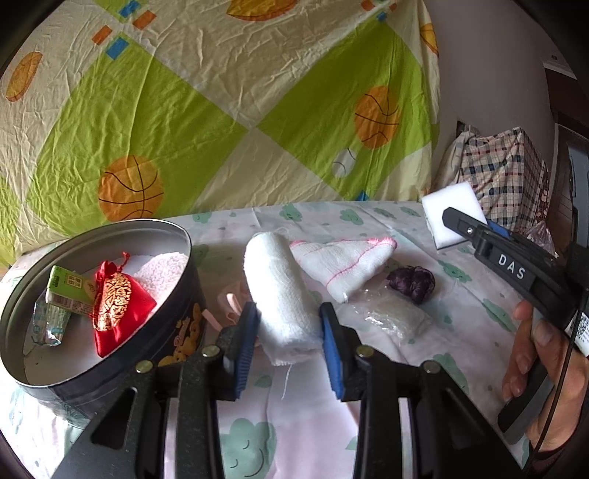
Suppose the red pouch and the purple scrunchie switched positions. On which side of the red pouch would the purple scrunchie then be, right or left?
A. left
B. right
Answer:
A
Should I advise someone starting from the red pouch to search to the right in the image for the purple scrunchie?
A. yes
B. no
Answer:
A
